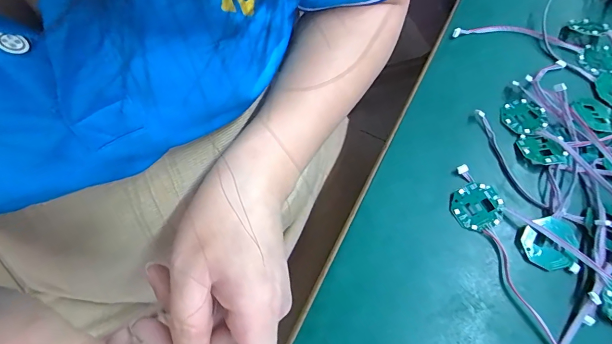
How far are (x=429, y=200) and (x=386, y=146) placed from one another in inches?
2.11

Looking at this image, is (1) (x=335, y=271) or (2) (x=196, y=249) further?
(1) (x=335, y=271)

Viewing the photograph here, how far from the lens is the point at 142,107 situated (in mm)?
164

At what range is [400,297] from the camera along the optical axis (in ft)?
0.789

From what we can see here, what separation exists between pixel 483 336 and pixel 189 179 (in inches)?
8.44

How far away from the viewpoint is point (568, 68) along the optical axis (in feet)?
1.017

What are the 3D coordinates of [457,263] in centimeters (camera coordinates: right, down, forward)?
(10.5, 6.3, 24.7)

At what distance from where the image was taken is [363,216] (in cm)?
26.4

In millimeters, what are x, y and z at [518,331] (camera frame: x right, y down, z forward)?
(136, 102, 229)

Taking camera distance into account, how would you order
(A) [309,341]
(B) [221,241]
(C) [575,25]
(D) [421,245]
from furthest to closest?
1. (C) [575,25]
2. (D) [421,245]
3. (A) [309,341]
4. (B) [221,241]

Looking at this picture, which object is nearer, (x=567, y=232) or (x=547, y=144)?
(x=567, y=232)

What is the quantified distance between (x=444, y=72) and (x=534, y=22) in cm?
10.3

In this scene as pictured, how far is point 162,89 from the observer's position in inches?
6.46

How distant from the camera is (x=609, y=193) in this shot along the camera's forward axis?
0.259m

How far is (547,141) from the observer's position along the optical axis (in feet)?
0.907

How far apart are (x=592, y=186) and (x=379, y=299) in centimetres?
17.8

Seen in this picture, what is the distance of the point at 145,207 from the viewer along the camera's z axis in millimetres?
229

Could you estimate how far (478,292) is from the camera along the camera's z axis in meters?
0.239

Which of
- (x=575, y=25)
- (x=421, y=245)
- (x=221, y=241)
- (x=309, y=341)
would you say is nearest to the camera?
(x=221, y=241)

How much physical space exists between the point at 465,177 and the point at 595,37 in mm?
186

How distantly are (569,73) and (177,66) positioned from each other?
1.060ft

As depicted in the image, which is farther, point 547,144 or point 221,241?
point 547,144

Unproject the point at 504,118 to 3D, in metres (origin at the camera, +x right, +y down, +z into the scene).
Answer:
(0.161, -0.043, 0.290)
